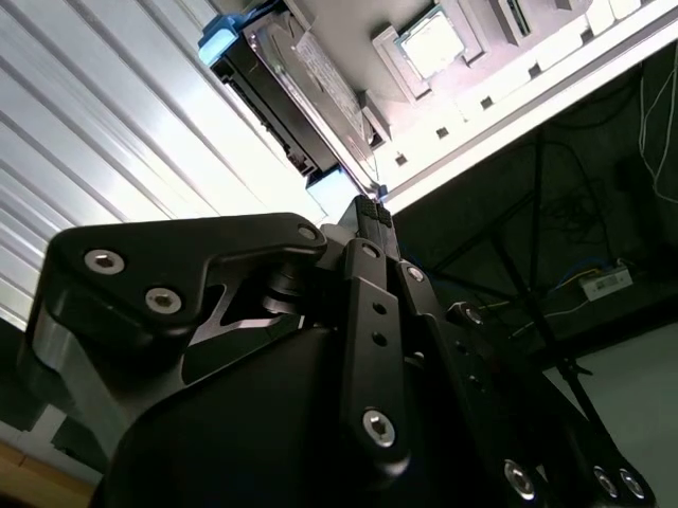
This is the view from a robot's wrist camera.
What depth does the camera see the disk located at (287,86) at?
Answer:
Estimated at 17.6 cm.
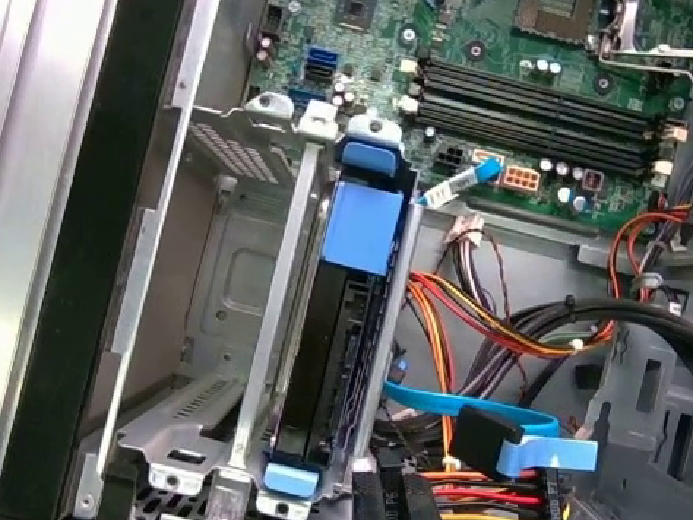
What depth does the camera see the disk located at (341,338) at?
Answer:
Estimated at 18.7 cm.
